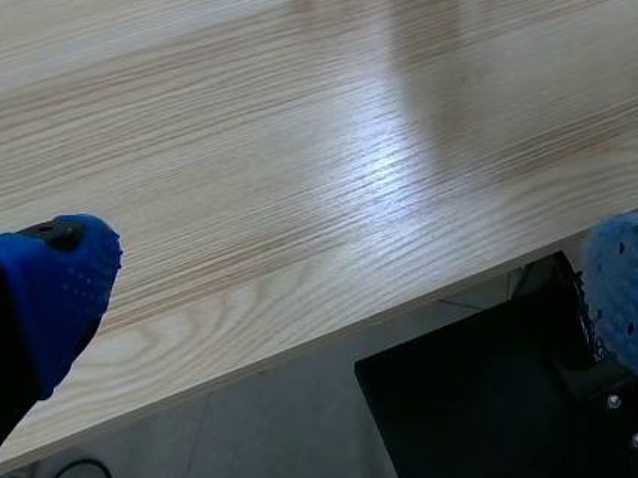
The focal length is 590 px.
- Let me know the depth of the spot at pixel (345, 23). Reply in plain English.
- The camera is separated from the spot at pixel (345, 23) by 33.4 cm.
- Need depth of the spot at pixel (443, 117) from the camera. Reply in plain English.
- Relative to the camera, the spot at pixel (443, 117) sits at a depth of 30.2 cm.
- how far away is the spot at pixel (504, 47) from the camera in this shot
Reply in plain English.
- The estimated depth of the spot at pixel (504, 47) from the camera is 32.0 cm.
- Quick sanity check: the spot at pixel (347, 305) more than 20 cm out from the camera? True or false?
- True.
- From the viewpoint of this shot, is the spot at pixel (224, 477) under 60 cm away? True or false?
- False.
